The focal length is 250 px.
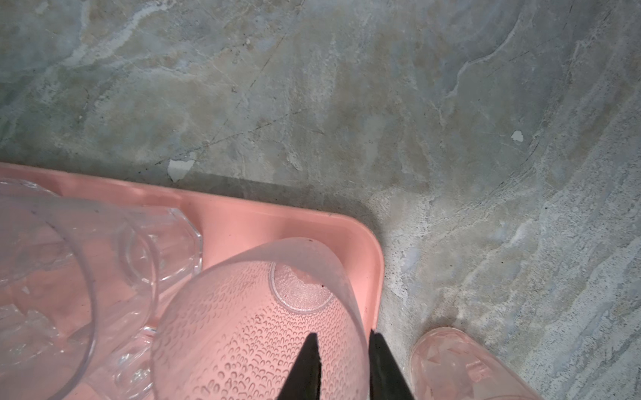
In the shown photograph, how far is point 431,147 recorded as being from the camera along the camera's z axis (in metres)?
0.183

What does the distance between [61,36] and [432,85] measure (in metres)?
0.273

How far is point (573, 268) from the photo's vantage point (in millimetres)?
178

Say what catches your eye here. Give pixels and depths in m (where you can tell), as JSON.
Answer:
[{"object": "dimpled tumbler", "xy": [254, 331]}, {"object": "tray", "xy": [245, 215], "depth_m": 0.191}]

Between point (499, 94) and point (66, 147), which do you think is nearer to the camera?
point (499, 94)

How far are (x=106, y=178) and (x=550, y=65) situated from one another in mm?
336

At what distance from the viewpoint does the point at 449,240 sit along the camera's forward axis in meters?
0.184

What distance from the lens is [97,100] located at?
0.654ft

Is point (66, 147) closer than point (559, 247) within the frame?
No

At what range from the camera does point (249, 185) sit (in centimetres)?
19.3

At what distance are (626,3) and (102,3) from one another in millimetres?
382

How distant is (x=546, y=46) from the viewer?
0.175m

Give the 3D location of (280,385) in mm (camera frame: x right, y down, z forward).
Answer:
(-18, 79, 116)

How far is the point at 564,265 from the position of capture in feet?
0.585

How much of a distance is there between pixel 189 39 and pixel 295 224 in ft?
0.485

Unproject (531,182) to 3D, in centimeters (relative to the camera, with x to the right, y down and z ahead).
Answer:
(16.0, -1.2, 17.9)

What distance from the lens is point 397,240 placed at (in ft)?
0.615
